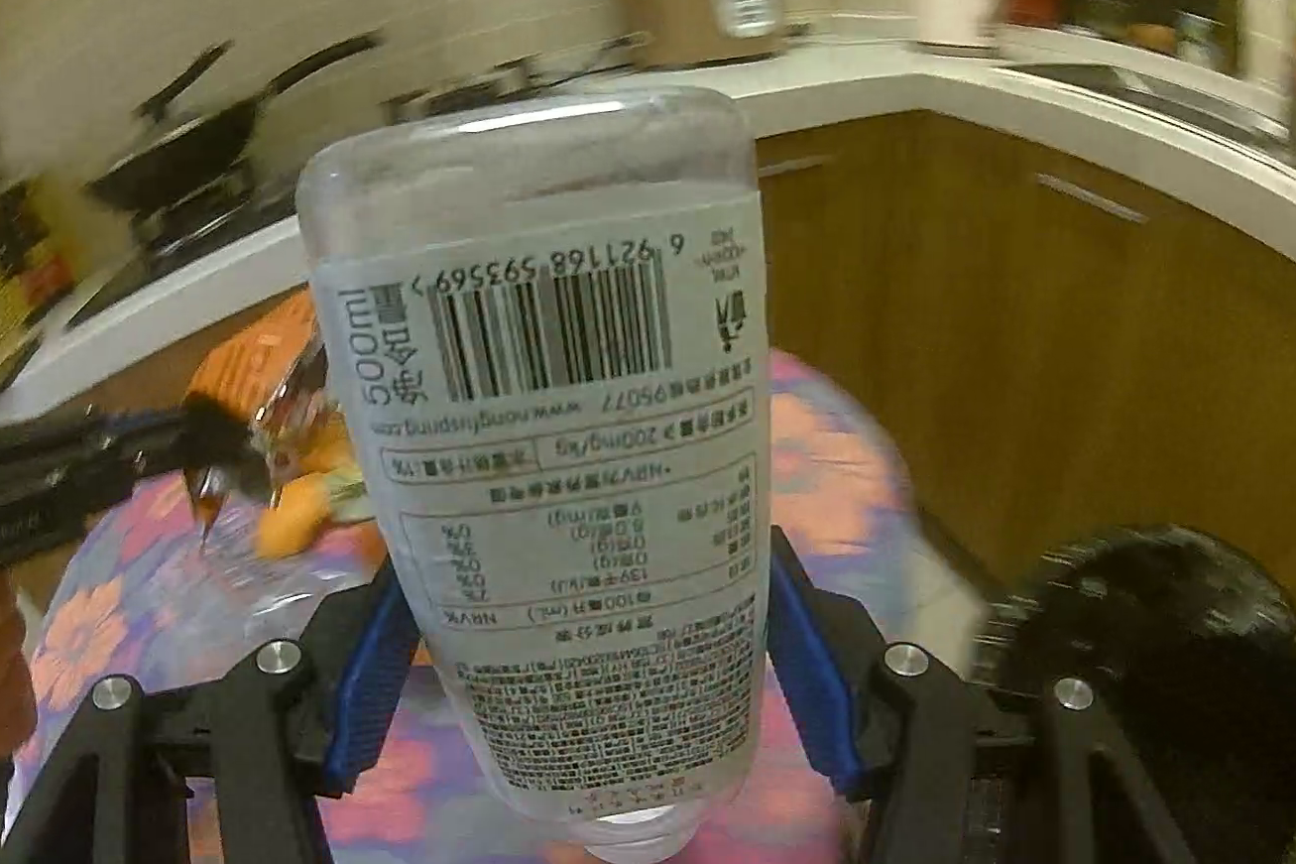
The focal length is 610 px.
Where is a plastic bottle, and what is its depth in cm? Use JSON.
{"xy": [561, 440], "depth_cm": 7.8}
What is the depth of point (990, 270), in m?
0.656
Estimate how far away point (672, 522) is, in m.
0.084
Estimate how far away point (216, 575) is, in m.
0.329
